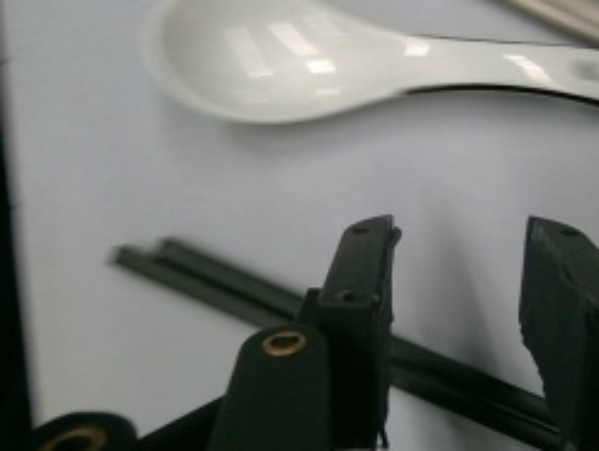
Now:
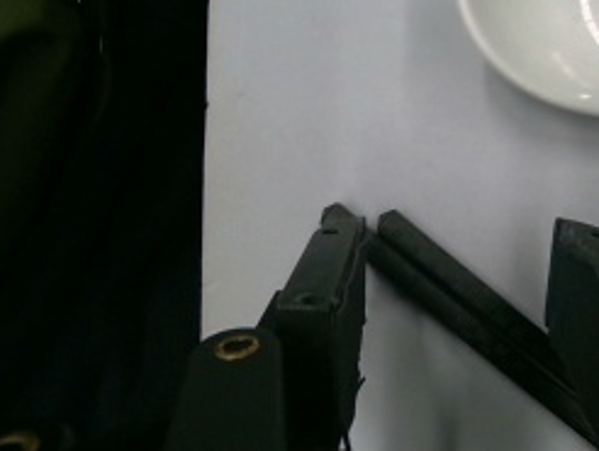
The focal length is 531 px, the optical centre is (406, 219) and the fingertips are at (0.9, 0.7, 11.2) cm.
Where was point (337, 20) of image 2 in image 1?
[107, 116]
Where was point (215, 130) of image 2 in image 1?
[31, 221]
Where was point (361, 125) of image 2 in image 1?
[139, 184]
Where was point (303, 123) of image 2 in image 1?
[96, 195]
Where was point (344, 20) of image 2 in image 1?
[112, 114]
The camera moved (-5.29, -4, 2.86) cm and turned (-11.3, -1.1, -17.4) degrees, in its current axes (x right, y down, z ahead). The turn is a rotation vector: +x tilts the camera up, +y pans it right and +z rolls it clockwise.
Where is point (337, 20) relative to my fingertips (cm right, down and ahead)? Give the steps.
Same point in image 1: (107, 116)
Lens distortion: small
With the camera's turn undone = (107, 116) rotated by (11.3, 1.1, 17.4) degrees = (161, -87)
Parallax in x = 161 - 337 = -176 px
Pixels from centre = 161 - 406 = -245 px
Depth = (focal length * move right - pixels from centre * move ahead) / parallax = (531 * (-5.29) - (-245) * 2.86) / (-176) = (-2808.99 - (-700.7)) / (-176) = -2108.29 / (-176) = 12.0 cm
Right of the camera = (x - centre x) * depth / focal length = (337 - 406) * 12.0 / 531 = -1.6 cm
Down from the camera = (y - centre y) * depth / focal length = (20 - 219) * 12.0 / 531 = -4.5 cm
Offset = (right, down, depth) - fingertips = (-1.6, -4.5, 12.0) - (0.9, 0.7, 11.2) = (-2.5, -5.2, 0.8) cm
Would closing now pinch that exact spot? no
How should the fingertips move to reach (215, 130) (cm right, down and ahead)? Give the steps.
Same point in image 1: (31, 221)
Lens distortion: small
With the camera's turn undone = (31, 221) rotated by (11.3, 1.1, 17.4) degrees = (64, 2)
Parallax in x = 64 - 215 = -151 px
Pixels from centre = 64 - 406 = -342 px
Depth = (focal length * move right - pixels from centre * move ahead) / parallax = (531 * (-5.29) - (-342) * 2.86) / (-151) = (-2808.99 - (-978.12)) / (-151) = -1830.87 / (-151) = 12.1 cm
Right of the camera = (x - centre x) * depth / focal length = (215 - 406) * 12.1 / 531 = -4.4 cm
Down from the camera = (y - centre y) * depth / focal length = (130 - 219) * 12.1 / 531 = -2.0 cm
Offset = (right, down, depth) - fingertips = (-4.4, -2.0, 12.1) - (0.9, 0.7, 11.2) = (-5.3, -2.7, 0.9) cm
Would closing now pinch that exact spot? no
